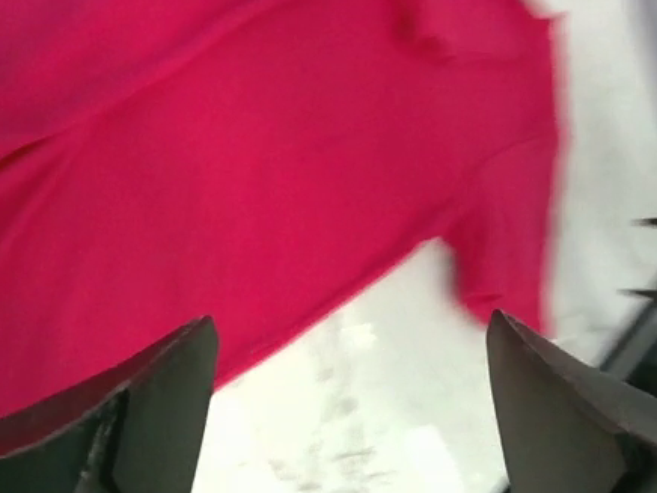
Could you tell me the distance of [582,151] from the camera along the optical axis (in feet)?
1.990

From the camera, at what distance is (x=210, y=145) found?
36.0cm

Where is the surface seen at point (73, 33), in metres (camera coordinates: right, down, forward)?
(-0.134, -0.111, 0.315)

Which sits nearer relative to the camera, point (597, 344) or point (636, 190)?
point (597, 344)

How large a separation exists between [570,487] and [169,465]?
6.8 cm

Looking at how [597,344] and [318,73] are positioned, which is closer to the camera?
[318,73]

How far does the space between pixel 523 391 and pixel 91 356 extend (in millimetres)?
263

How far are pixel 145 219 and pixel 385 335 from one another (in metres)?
0.193

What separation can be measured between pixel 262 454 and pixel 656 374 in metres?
0.477

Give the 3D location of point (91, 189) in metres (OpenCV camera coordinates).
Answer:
(-0.125, -0.030, 0.318)

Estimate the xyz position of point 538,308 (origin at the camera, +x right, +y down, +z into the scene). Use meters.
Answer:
(0.195, 0.057, 0.538)

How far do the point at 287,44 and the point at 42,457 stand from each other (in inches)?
14.39

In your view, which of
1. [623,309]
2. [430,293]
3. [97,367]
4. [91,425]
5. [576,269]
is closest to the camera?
[91,425]

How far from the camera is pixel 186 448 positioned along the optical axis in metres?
0.118

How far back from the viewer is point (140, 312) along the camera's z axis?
331 millimetres

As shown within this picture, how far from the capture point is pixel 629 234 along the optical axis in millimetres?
657

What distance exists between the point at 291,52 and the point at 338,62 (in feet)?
0.126

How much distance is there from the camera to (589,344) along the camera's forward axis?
1.959 ft

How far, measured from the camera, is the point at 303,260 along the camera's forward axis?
15.55 inches

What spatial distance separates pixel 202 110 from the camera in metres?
0.358

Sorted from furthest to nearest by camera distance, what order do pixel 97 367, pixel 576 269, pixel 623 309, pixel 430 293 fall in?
pixel 623 309
pixel 576 269
pixel 430 293
pixel 97 367

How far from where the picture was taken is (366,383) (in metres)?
0.424

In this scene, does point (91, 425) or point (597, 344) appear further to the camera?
point (597, 344)
